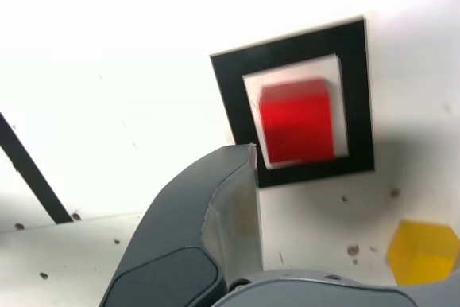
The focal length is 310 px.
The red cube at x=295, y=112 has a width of 3.9 centimeters.
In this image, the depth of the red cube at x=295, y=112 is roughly 17.6 centimeters.
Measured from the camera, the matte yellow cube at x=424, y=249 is 22.9 centimeters away.
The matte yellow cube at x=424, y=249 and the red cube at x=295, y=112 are 14.8 centimeters apart.
